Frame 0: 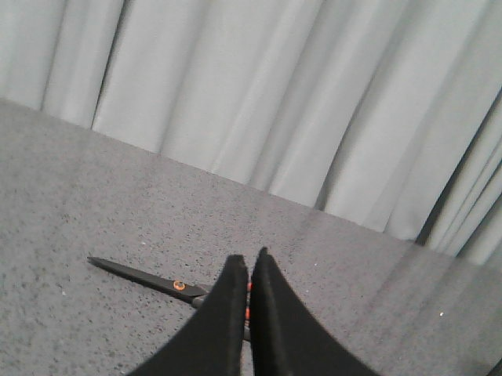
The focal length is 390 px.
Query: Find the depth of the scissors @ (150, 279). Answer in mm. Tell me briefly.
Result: Roughly 339 millimeters from the viewpoint.
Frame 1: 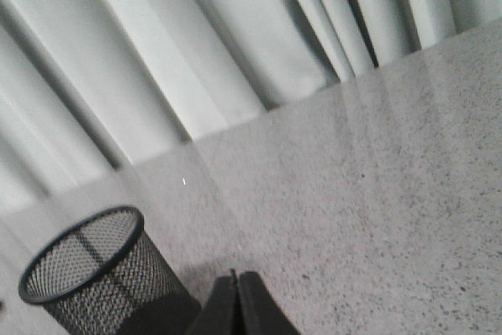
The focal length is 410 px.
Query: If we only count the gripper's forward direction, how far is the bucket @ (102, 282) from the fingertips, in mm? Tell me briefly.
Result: About 108 millimeters.
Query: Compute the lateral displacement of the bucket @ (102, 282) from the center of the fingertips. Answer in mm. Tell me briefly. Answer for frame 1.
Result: Estimate: 78 millimeters left.
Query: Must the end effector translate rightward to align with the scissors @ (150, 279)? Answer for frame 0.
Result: no
